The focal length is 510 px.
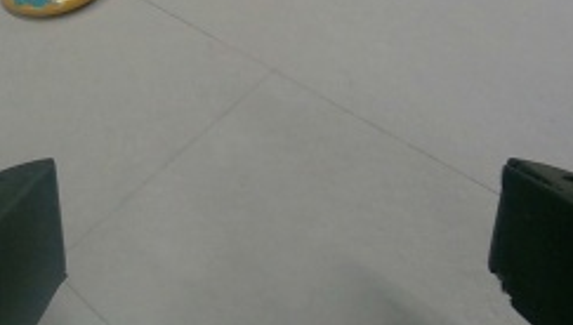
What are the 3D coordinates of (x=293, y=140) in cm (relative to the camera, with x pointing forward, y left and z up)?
(15.6, -0.2, 0.7)

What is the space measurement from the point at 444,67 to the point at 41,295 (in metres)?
0.14

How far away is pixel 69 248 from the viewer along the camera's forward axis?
0.13m

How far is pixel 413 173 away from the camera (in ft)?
0.50

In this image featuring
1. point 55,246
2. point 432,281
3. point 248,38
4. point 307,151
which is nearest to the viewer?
point 55,246

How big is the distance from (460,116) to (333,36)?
0.169 feet

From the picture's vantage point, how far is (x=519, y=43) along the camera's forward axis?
0.19 m

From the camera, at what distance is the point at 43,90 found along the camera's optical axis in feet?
0.53

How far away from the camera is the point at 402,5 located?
19.6cm

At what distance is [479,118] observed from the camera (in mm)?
165

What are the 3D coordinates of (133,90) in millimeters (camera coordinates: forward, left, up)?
(164, 51, 24)

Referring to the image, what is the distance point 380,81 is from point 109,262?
10.2 cm

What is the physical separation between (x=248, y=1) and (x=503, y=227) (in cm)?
13.3

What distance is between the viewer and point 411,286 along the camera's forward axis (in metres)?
0.13

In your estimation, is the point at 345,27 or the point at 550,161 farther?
the point at 345,27

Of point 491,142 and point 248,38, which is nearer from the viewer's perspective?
point 491,142

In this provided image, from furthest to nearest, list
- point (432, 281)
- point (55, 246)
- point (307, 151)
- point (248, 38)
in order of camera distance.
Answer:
1. point (248, 38)
2. point (307, 151)
3. point (432, 281)
4. point (55, 246)

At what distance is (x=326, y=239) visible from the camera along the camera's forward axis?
137 millimetres

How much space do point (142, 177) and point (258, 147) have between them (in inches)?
1.39

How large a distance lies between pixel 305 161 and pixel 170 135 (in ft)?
0.14

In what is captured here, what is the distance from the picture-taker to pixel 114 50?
17.5 centimetres

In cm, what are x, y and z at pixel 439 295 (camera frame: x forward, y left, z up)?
(13.0, -3.7, -3.3)

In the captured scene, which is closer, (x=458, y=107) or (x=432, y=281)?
(x=432, y=281)
